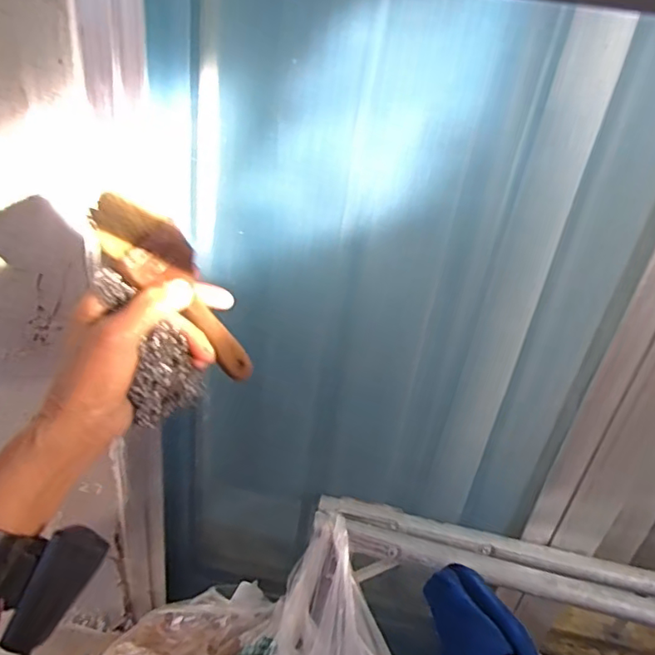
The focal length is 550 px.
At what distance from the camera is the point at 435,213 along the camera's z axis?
2.433 ft

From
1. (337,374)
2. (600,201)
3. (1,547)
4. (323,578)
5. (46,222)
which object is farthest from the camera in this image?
(337,374)

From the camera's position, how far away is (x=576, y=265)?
2.565 ft

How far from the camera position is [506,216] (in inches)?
27.13

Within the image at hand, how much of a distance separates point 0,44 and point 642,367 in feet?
1.851

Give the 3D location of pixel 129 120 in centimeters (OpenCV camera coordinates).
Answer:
(-15.4, -16.2, 42.7)

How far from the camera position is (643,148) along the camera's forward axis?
2.258 feet

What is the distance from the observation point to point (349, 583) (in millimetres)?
545

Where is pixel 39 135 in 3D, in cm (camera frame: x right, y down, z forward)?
(-22.8, -15.2, 43.4)

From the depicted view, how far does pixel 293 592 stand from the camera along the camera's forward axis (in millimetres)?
583

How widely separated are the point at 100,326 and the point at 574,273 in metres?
0.673

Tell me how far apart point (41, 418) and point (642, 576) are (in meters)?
0.576

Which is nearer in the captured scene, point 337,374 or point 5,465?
point 5,465

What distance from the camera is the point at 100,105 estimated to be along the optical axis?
421mm

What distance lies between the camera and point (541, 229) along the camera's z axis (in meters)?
0.705

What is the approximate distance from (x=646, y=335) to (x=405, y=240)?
1.288 feet

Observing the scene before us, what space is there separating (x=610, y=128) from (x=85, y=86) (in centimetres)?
60.7

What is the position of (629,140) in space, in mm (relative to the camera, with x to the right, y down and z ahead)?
(379, -235, 688)

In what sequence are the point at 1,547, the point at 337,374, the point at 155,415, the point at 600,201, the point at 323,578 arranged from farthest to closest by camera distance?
1. the point at 337,374
2. the point at 600,201
3. the point at 323,578
4. the point at 155,415
5. the point at 1,547

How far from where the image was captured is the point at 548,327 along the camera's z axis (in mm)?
839

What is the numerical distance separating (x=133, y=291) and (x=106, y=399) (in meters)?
0.071

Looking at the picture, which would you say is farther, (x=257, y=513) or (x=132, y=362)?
(x=257, y=513)

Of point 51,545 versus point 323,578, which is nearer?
point 51,545
